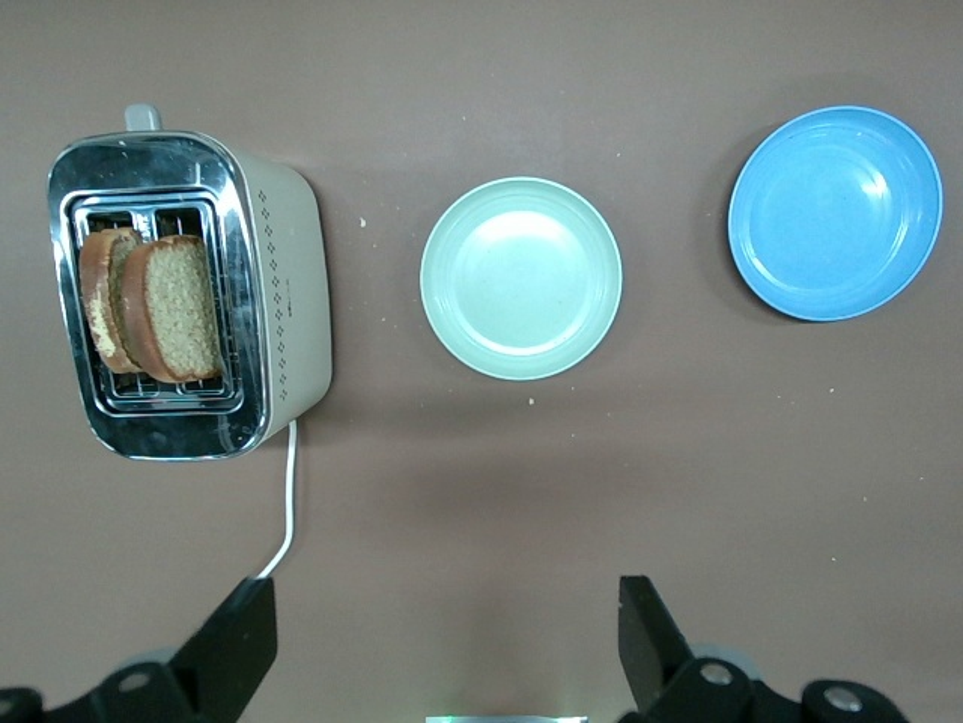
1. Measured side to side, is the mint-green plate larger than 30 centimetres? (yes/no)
No.
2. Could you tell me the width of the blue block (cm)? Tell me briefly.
I don't see any blue block in this image.
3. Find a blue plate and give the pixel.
[838, 210]
